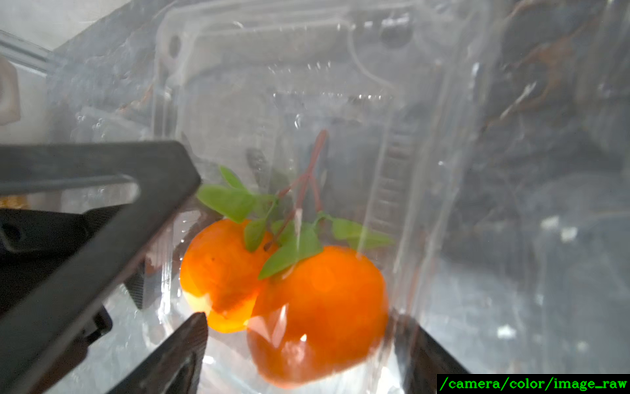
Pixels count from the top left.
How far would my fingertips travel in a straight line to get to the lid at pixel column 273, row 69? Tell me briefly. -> The separation between the fingertips and the lid at pixel column 273, row 69 measures 15.9 centimetres.
